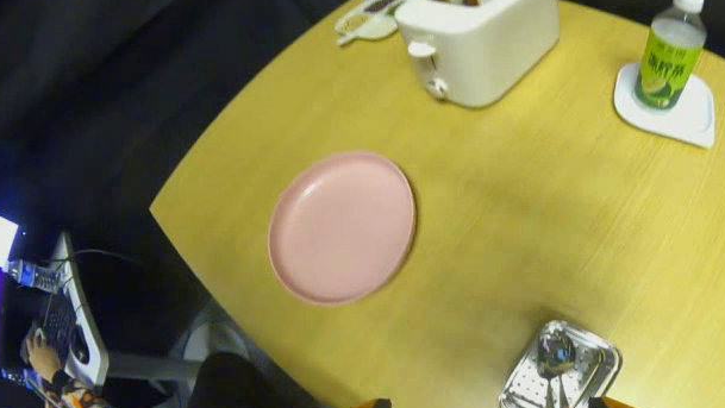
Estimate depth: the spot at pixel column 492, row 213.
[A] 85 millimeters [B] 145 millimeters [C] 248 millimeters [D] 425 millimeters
[D]
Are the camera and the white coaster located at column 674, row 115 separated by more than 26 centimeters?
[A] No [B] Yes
[B]
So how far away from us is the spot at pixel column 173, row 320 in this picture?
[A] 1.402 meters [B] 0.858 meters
[A]
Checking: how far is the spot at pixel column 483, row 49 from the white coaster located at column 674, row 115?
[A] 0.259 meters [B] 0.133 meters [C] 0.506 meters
[A]
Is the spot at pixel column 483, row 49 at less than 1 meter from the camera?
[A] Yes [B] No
[A]
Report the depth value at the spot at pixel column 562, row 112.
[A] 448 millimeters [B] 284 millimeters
[A]
